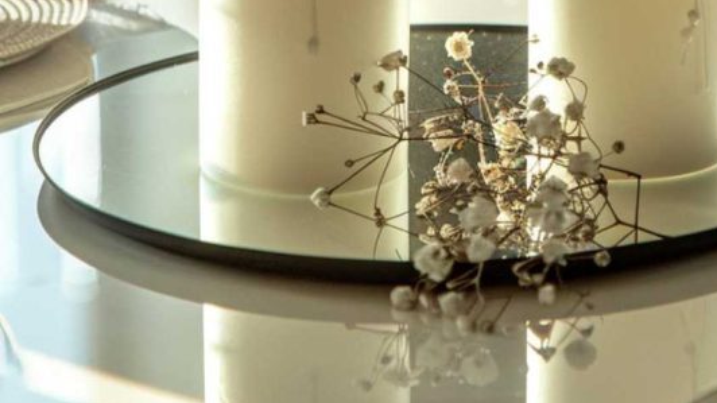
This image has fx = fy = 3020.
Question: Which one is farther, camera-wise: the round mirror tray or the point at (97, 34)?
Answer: the point at (97, 34)

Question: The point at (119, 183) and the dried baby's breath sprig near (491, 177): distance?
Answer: about 14.4 centimeters

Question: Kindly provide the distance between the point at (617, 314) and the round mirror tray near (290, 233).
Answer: about 11.8 centimeters

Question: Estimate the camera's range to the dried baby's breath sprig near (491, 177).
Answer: about 103.0 centimeters

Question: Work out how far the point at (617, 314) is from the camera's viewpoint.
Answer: about 99.7 centimeters

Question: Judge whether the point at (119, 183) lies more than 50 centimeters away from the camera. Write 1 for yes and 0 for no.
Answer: 1

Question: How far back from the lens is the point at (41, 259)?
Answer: about 104.9 centimeters

